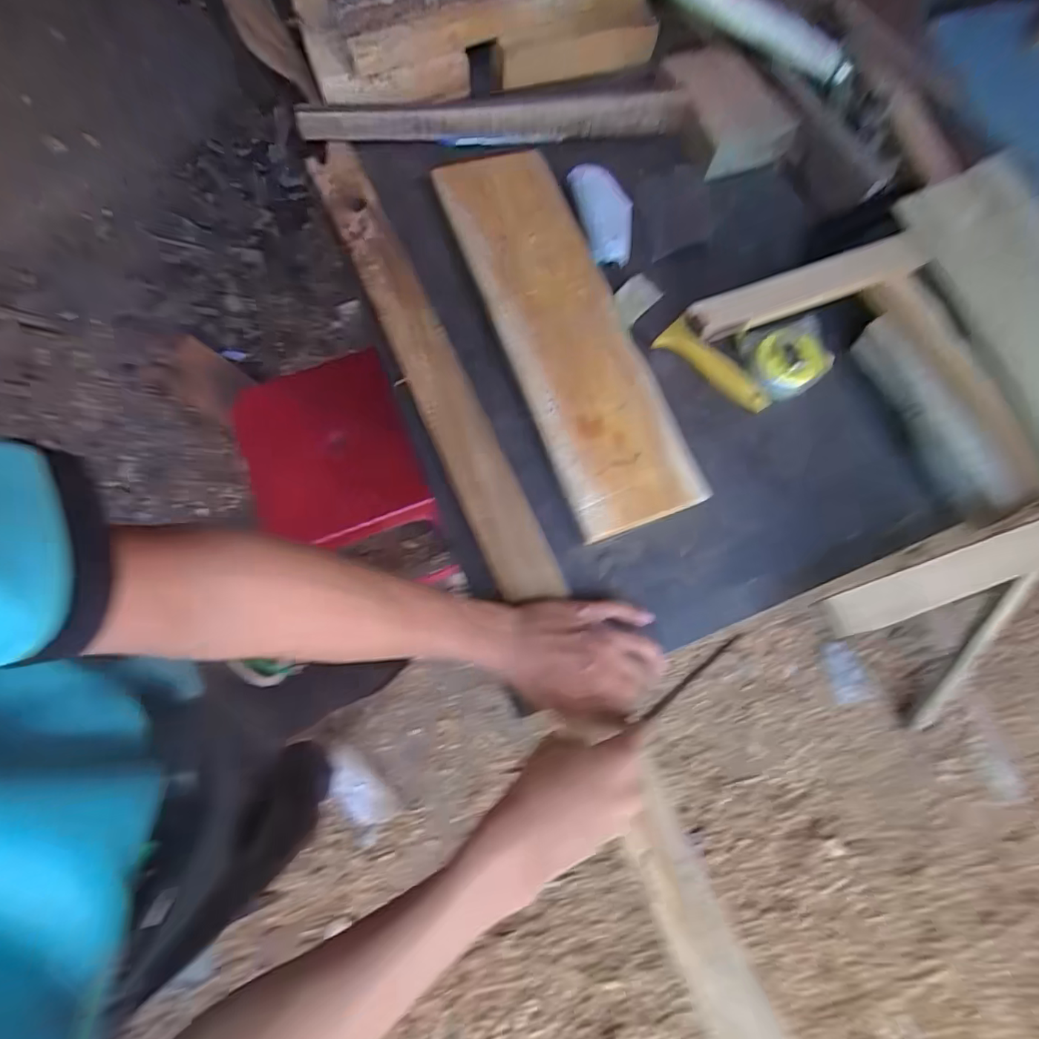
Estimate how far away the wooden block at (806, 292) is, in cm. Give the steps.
Edges: (695, 326), (918, 250)
Actual size ≈ 20.7 cm
Size in pixels = √((918 - 695)² + (326 - 250)²) = 236 px
Focal length ≈ 510 px
Depth = focal length × actual size / size in pixels = 510 × 20.7 / 236 = 44.7 cm
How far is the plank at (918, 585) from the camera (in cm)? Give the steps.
Edges: (829, 622), (1038, 545)
Actual size ≈ 16.7 cm
Size in pixels = √((1038 - 829)² + (622 - 545)²) = 223 px
Depth = focal length × actual size / size in pixels = 510 × 16.7 / 223 = 38.2 cm
